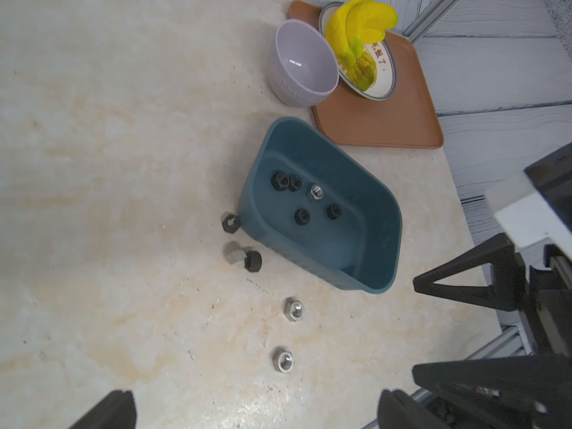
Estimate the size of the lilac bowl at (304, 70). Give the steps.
Real span ≈ 11.8 cm
Edge pixels: (298, 107), (310, 26)
Span in the image = √((310 − 298)² + (107 − 26)²) = 82 px
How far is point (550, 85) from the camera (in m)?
0.538
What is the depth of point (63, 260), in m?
0.261
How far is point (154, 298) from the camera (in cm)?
28.8
